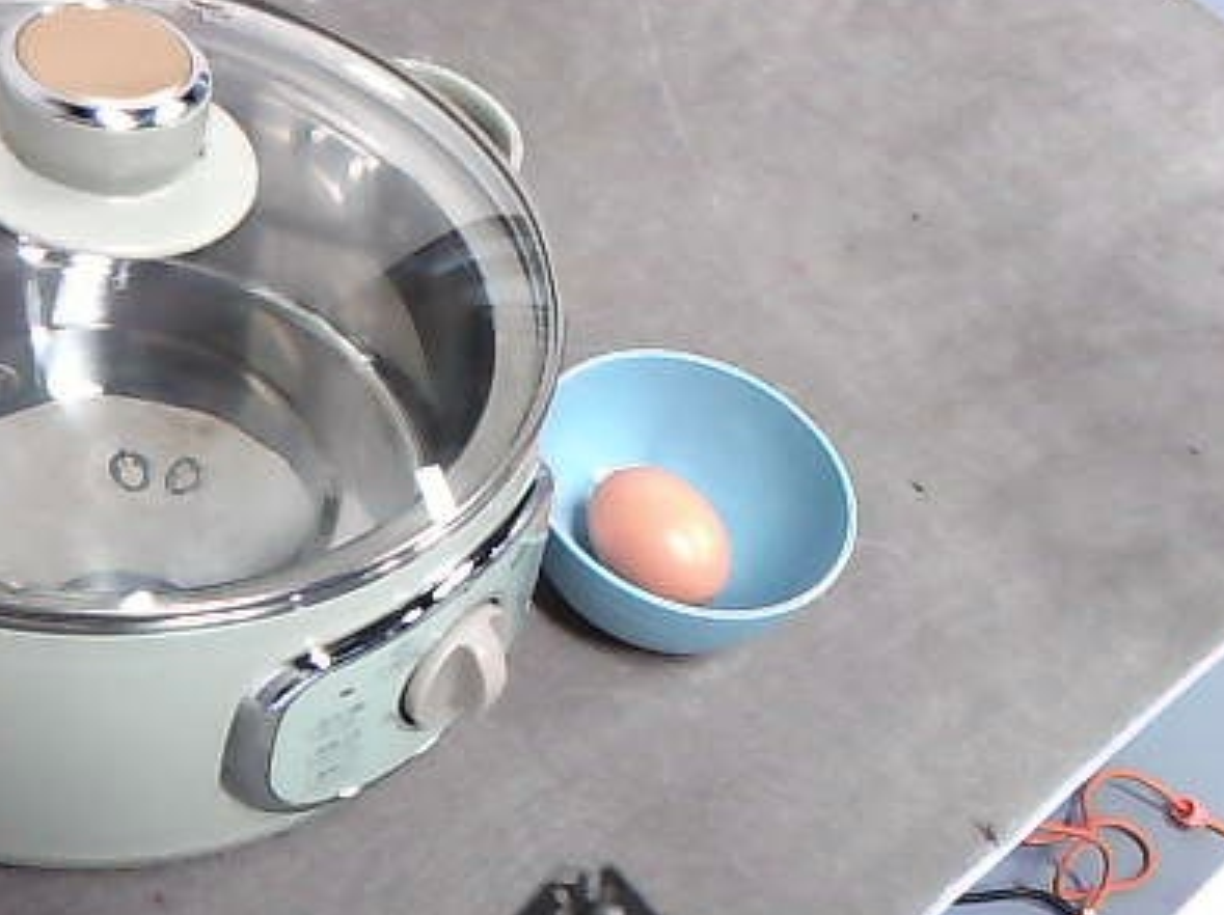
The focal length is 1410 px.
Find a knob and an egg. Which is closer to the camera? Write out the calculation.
Knob: pixel (456, 683), depth: about 36.0 cm
Egg: pixel (658, 527), depth: about 49.4 cm
Depths: 36.0 < 49.4
Answer: knob
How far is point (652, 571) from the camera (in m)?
0.493
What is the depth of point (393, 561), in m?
0.324
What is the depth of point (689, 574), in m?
0.494
